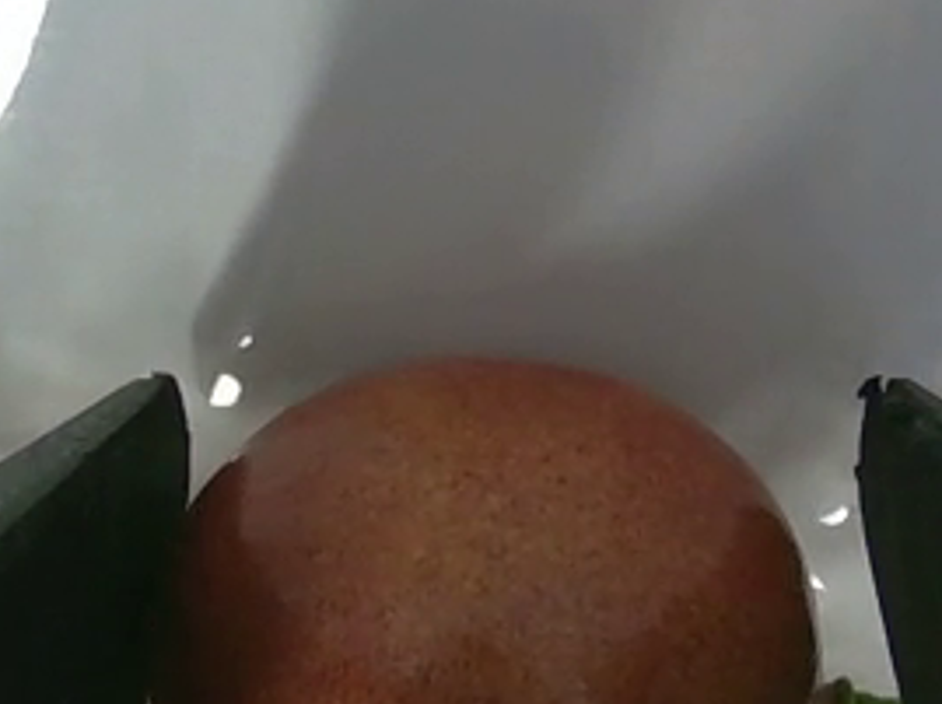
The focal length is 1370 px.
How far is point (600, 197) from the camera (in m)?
0.143
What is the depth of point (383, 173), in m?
0.143
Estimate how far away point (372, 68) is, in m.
0.136
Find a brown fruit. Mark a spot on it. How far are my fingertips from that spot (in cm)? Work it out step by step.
Where the fingertips would meet: at (518, 397), depth: about 14.9 cm
Brown fruit: at (485, 656), depth: about 11.2 cm
Forward = object depth - fingertip depth = 11.2 - 14.9 = -3.7 cm
Right of the fingertips: about -0.2 cm
Down from the fingertips: about 1.7 cm
Straight-line distance = sqrt(forward^2 + right^2 + down^2) = sqrt((-3.7)^2 + (-0.2)^2 + 1.7^2) = 4.1 cm
